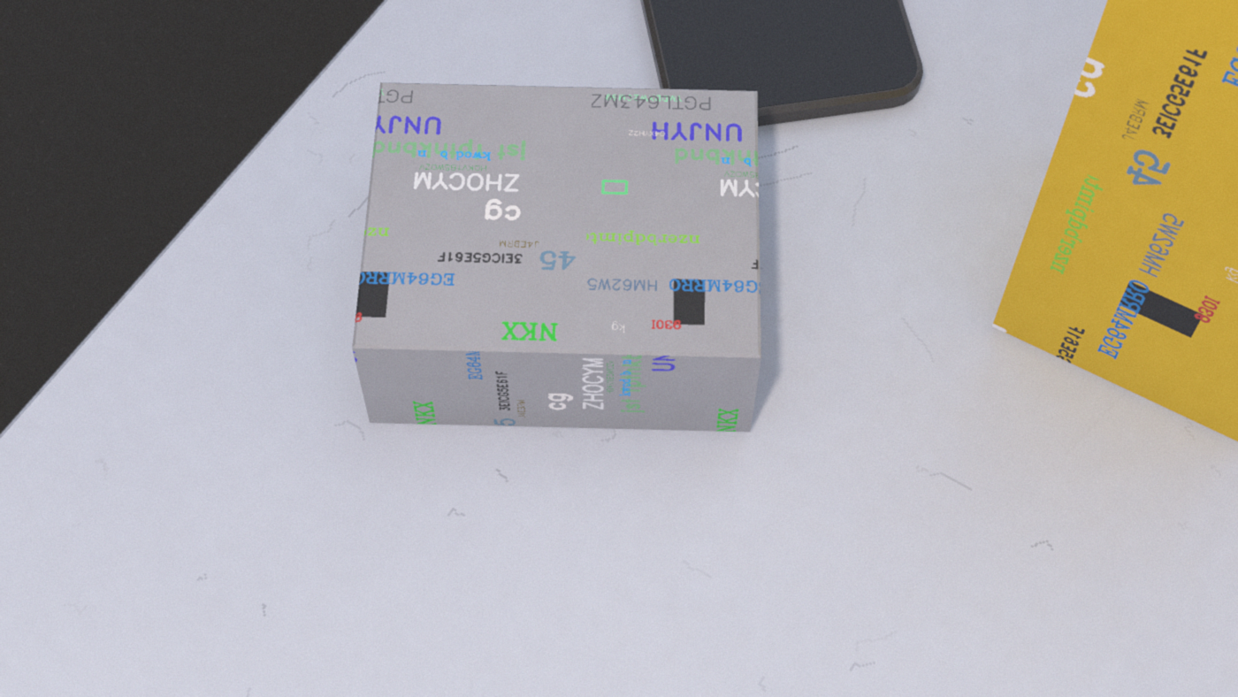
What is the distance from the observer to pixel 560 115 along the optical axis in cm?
51.0

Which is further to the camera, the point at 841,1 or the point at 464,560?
the point at 841,1

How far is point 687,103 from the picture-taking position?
513mm

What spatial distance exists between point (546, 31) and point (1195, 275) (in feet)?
0.700

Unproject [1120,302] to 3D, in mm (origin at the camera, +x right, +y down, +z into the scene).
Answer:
(129, -12, 488)

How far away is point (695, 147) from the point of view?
0.505 meters

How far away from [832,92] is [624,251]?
0.104 metres

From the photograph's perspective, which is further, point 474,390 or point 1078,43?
point 1078,43

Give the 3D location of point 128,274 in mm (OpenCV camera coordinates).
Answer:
(-324, -49, 1259)

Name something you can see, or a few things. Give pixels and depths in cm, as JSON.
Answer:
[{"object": "box", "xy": [561, 258], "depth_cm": 48.8}]

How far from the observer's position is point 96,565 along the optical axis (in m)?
0.491

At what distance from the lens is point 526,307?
1.578 ft

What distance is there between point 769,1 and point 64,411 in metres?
0.238

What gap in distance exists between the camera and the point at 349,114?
22.14 inches

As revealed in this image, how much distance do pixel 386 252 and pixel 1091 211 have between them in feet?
0.580

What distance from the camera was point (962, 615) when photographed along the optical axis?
19.15 inches

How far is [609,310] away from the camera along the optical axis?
0.481 metres

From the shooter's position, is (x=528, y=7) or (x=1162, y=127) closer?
(x=1162, y=127)
